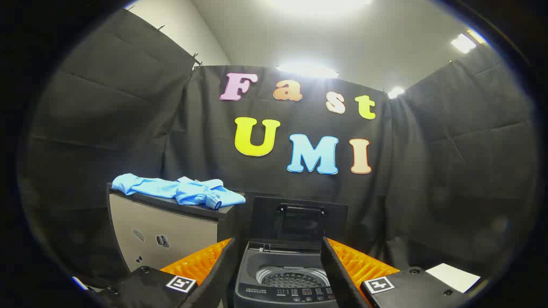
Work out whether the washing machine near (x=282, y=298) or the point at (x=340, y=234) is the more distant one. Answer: point at (x=340, y=234)
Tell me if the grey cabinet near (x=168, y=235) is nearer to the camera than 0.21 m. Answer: no
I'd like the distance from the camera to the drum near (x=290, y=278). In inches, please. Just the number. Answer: 17.7
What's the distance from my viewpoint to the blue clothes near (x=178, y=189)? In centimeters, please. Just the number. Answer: 33.8
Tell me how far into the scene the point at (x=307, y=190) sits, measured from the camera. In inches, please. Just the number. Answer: 44.3
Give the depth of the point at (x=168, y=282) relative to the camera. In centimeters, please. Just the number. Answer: 5.2
